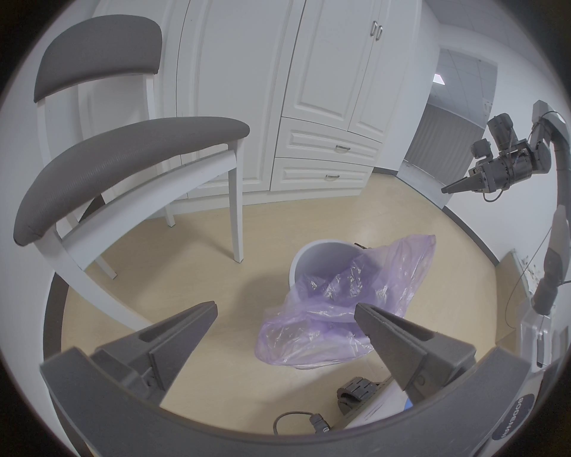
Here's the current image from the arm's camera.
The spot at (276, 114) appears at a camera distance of 54.1 centimetres.
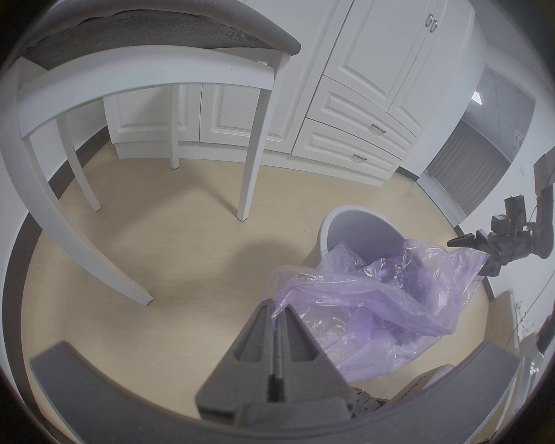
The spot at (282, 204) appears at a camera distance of 57.0 centimetres.
